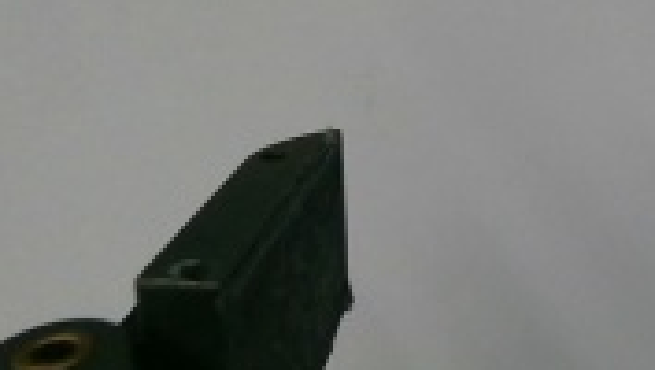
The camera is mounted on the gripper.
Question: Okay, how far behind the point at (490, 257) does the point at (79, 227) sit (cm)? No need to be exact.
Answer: 4 centimeters behind.

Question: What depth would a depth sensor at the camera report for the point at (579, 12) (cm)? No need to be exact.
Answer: 24 centimeters.

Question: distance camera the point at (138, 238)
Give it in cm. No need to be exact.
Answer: About 24 centimeters from the camera.

